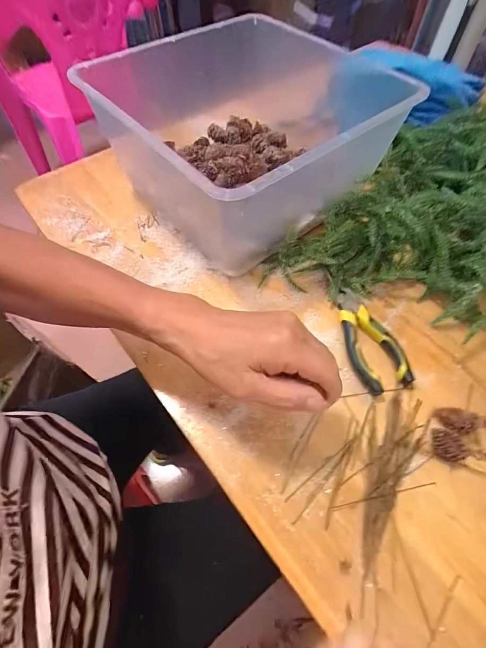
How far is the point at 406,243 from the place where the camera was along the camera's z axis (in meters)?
0.383

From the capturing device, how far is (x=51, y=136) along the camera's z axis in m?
1.338

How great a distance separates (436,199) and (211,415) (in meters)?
0.337

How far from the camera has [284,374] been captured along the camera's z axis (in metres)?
0.234

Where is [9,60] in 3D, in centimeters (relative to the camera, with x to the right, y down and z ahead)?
(-84.3, -95.0, 120.4)

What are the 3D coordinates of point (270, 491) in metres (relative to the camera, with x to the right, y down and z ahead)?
(0.024, 0.145, 0.289)

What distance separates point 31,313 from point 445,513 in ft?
1.281

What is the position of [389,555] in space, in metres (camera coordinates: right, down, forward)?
(0.117, 0.185, 0.266)

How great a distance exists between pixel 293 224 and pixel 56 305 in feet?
0.897

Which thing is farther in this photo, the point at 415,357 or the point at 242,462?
the point at 415,357

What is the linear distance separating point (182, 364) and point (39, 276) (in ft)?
0.496

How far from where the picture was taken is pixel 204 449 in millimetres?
309

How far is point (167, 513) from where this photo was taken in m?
0.466

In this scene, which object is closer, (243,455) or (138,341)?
(243,455)

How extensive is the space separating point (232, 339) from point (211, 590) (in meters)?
0.371

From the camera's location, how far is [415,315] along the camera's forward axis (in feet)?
1.269

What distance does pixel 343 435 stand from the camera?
31.5 cm

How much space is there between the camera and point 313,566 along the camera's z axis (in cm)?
26.4

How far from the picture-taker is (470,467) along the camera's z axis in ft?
0.986

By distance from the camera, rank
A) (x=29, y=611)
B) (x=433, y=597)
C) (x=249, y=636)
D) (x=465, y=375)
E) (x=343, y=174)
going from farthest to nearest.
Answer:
(x=249, y=636)
(x=343, y=174)
(x=465, y=375)
(x=433, y=597)
(x=29, y=611)

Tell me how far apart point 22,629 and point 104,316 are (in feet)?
0.684

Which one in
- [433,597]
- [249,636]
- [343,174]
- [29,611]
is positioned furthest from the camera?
[249,636]

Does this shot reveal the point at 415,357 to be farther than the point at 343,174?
No
